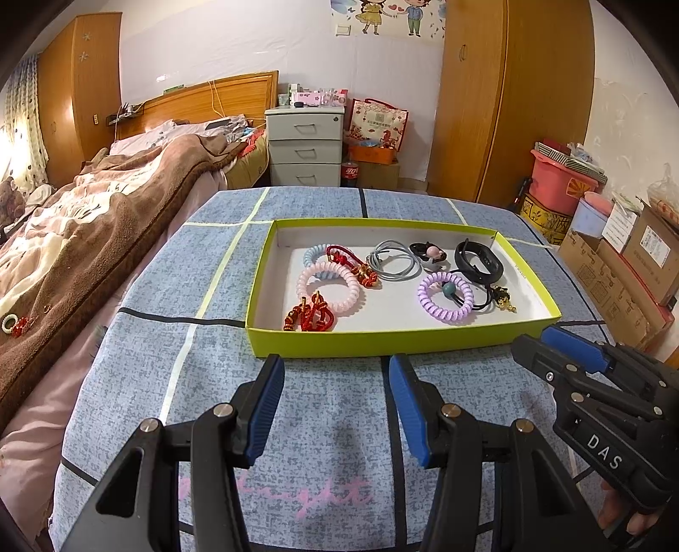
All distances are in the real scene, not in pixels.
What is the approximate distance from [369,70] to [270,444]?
185.5 centimetres

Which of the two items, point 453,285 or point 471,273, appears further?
point 471,273

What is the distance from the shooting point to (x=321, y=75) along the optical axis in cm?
123.8

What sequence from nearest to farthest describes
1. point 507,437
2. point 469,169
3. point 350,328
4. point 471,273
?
point 507,437 → point 350,328 → point 471,273 → point 469,169

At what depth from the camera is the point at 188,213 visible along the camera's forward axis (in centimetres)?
58.9

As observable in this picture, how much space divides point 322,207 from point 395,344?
248 mm

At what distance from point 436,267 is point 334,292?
0.367 feet

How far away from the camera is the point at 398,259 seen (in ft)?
0.898

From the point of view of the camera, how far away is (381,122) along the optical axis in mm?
1314

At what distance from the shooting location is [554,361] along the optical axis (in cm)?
9.7

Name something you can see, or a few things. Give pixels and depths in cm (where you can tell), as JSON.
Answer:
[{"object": "brown blanket", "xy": [84, 238]}, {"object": "lime-green shallow box", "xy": [382, 339], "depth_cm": 17.0}, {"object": "purple coil tie", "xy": [445, 297]}, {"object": "black band", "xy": [479, 261]}, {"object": "pink coil tie", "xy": [328, 293]}]

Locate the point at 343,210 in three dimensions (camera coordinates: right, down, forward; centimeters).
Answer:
(1.1, -11.5, 35.2)

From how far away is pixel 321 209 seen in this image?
1.157 ft

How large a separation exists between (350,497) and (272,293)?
0.173 meters

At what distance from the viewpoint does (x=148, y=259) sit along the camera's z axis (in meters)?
0.462

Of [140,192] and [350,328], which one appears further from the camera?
[140,192]

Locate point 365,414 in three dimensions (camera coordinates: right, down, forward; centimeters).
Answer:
(1.9, 7.9, 15.7)

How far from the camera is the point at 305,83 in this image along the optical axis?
127.7cm
